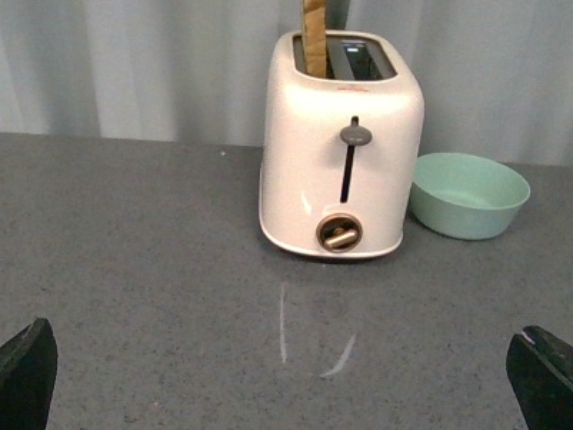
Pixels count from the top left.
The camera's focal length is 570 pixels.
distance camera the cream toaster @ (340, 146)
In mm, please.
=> 464 mm.
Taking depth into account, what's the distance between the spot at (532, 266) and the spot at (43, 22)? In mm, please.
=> 606 mm.
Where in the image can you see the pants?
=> Pants not found.
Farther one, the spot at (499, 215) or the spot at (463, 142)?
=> The spot at (463, 142).
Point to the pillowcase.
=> Can't see any pillowcase.
